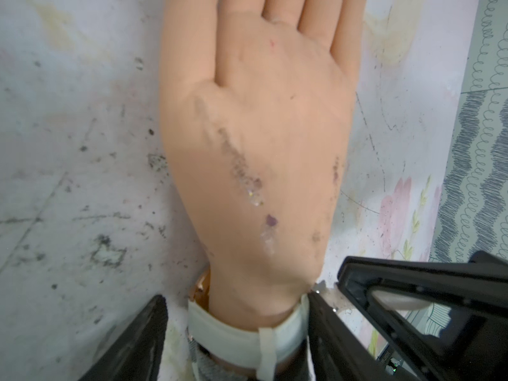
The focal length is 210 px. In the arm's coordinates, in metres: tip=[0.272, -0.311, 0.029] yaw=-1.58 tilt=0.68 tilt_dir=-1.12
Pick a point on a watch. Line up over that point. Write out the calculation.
Watch: at (241, 339)
Going straight down, the gripper lands at: (235, 306)
Gap right in the picture ≈ -0.008 m (measured parallel to the ground, though from here the point appears right of the landing spot)
Gap up in the picture ≈ 0.001 m
Picture right, in the arm's axes = (cos(yaw), sin(yaw)) = (cos(-1.58), sin(-1.58)) = (-0.009, -1.000)
Picture up, in the arm's axes = (-sin(yaw), cos(yaw)) = (1.000, -0.009)
Move = gap right × picture right + gap up × picture up = -0.008 × (-0.009, -1.000) + 0.001 × (1.000, -0.009) = (0.001, 0.008) m
Target = tip + move = (0.272, -0.311) + (0.001, 0.008) = (0.273, -0.303) m
Distance to move = √(0.001² + 0.008²) = 0.008 m
Already lined up (within 0.02 m)? 0.008 < 0.02, so yes
